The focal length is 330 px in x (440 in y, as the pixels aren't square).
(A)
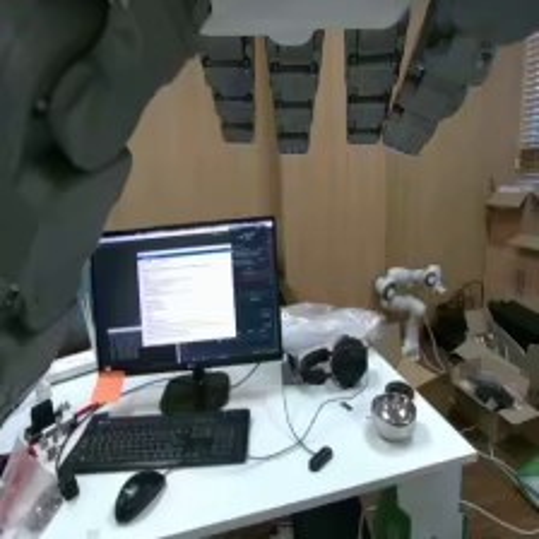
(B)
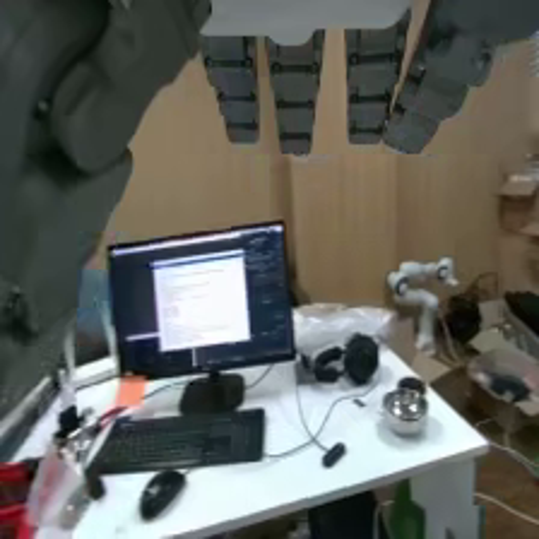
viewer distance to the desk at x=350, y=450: 3 feet.
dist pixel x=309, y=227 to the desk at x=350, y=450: 6 feet.
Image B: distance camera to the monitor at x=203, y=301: 3 feet.
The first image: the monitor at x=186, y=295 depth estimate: 3 feet.
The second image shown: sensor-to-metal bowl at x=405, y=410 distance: 3 feet.
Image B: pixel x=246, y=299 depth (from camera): 3 feet.
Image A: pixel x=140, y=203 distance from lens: 9 feet.
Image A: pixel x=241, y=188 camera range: 9 feet.
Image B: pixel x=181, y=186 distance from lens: 9 feet.
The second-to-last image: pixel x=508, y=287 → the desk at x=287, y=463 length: 10 feet.
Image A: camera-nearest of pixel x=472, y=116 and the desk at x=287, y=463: The desk at x=287, y=463.
